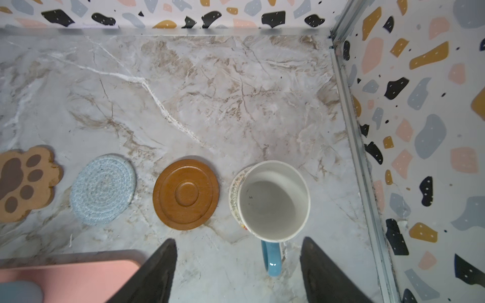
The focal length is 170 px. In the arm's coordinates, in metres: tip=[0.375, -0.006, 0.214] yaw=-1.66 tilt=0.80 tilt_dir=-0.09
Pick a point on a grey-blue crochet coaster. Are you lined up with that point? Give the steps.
Grey-blue crochet coaster: pixel (105, 183)
Spot straight below the gripper: (236, 225)
Error right in the picture ≈ -0.223 m
Error up in the picture ≈ 0.063 m
Picture right, in the arm's axes = (cos(yaw), sin(yaw)) = (cos(-1.66), sin(-1.66)) = (-0.089, -0.996)
Picture up, in the arm's axes = (-sin(yaw), cos(yaw)) = (0.996, -0.089)
Move = error right * picture right + error up * picture up = -0.223 * (-0.089, -0.996) + 0.063 * (0.996, -0.089) = (0.083, 0.217) m
New position = tip + move = (0.375, -0.006) + (0.083, 0.217) = (0.458, 0.211) m
Distance to move = sqrt(0.083^2 + 0.217^2) = 0.232 m
Lined up (within 0.02 m)? 0.232 >= 0.02, so no
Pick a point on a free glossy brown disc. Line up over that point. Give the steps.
Free glossy brown disc: pixel (186, 191)
Spot straight below the gripper: (236, 225)
Error right in the picture ≈ -0.086 m
Error up in the picture ≈ 0.052 m
Picture right, in the arm's axes = (cos(yaw), sin(yaw)) = (cos(-1.66), sin(-1.66)) = (-0.089, -0.996)
Picture up, in the arm's axes = (-sin(yaw), cos(yaw)) = (0.996, -0.089)
Move = error right * picture right + error up * picture up = -0.086 * (-0.089, -0.996) + 0.052 * (0.996, -0.089) = (0.059, 0.081) m
New position = tip + move = (0.375, -0.006) + (0.059, 0.081) = (0.434, 0.075) m
Distance to move = sqrt(0.059^2 + 0.081^2) = 0.100 m
Lined up to begin with (within 0.02 m)? 0.100 >= 0.02, so no
